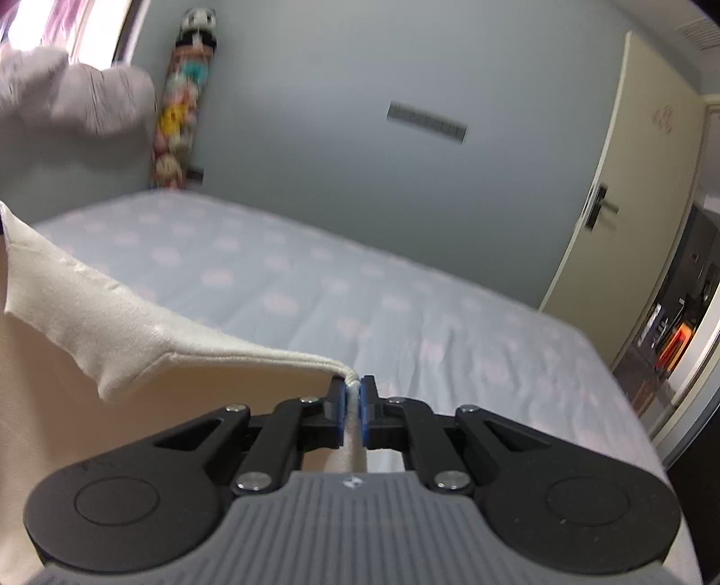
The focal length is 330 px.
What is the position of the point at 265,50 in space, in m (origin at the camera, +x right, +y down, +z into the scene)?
(-0.514, -1.447, 1.480)

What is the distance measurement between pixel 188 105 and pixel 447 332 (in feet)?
6.348

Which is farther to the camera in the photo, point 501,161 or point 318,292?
point 501,161

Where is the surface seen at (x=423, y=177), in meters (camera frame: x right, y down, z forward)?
(0.352, -0.647, 1.624)

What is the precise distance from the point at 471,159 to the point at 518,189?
289 mm

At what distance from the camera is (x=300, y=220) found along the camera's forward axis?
1.839 m

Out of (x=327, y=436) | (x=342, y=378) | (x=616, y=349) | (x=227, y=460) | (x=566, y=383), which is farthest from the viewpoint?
(x=616, y=349)

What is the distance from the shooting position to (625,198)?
51.18 inches

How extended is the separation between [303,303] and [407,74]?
146.6 cm

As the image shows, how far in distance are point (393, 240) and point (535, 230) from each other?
30.55 inches

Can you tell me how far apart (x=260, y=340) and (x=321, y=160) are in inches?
56.26

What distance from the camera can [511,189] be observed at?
1534mm

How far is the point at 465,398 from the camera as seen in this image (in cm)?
53.9

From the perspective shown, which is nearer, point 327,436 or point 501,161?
point 327,436

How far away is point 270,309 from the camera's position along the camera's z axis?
622mm

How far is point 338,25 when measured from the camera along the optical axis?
54.14 inches

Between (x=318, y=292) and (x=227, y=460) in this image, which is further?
(x=318, y=292)

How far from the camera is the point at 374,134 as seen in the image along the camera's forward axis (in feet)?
5.242

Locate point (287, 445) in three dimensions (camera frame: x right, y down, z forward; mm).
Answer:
(-16, 33, 71)

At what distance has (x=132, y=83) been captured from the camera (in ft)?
3.920

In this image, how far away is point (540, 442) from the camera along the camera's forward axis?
67 mm

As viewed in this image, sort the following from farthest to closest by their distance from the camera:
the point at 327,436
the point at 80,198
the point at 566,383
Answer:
the point at 80,198 → the point at 566,383 → the point at 327,436

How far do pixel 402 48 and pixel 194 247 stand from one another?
149.8 centimetres
